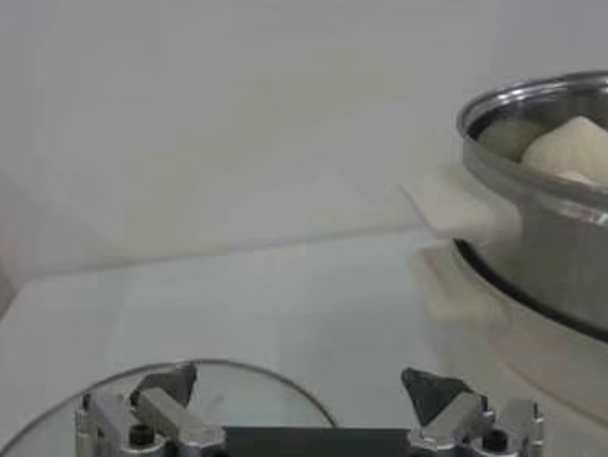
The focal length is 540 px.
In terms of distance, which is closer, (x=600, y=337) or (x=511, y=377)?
(x=600, y=337)

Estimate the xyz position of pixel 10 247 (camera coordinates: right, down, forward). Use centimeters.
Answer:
(-36.6, 2.3, 65.1)

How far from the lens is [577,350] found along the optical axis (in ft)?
0.901

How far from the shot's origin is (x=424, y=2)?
1.884ft

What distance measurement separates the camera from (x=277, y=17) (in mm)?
569

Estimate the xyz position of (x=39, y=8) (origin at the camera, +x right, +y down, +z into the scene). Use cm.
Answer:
(-27.1, -22.4, 54.3)

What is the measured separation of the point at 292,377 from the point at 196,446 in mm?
329

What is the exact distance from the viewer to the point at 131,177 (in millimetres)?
628

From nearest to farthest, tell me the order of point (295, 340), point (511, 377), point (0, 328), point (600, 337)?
1. point (600, 337)
2. point (511, 377)
3. point (295, 340)
4. point (0, 328)

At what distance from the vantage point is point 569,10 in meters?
0.590

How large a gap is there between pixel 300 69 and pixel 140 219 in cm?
26.1

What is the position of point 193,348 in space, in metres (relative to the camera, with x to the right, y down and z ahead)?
(-0.107, 0.115, 0.508)

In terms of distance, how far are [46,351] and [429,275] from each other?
0.389 metres

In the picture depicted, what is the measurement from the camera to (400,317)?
1.717 feet

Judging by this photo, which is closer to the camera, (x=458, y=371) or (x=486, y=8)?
(x=458, y=371)

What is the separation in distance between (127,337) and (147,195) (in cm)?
18.4

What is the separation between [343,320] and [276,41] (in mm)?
302

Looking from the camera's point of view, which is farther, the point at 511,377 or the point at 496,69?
the point at 496,69

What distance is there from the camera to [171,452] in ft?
0.493

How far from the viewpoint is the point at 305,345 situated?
500 mm

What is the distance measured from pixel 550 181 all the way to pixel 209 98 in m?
0.428

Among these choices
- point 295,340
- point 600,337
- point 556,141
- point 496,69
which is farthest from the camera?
point 496,69

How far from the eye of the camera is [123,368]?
0.492m
